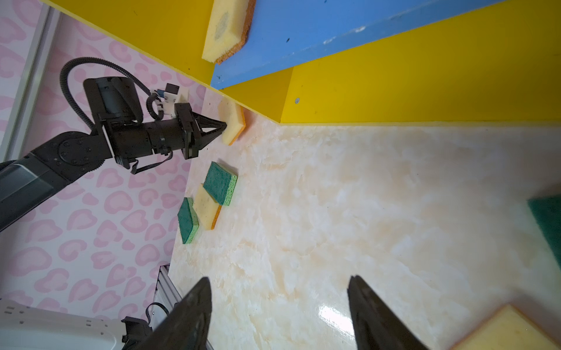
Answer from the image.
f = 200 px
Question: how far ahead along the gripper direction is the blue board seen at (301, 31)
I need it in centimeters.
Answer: 10.9 cm.

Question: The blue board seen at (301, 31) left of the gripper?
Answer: No.

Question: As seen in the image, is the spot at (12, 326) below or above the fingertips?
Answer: Below.

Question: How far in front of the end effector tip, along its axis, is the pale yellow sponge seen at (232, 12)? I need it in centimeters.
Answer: 17.8 cm.

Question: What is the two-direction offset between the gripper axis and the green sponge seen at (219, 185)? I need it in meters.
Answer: 0.135 m to the left, then 0.138 m down.

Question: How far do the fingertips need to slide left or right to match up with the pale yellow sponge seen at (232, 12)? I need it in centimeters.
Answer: 4.2 cm to the left.

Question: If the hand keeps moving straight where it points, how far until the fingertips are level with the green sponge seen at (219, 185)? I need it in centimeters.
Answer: 34.0 cm.

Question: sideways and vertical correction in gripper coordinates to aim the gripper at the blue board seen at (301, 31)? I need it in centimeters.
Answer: 1.8 cm to the right, then 11.1 cm up.

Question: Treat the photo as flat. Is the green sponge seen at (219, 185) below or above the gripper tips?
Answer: Above.

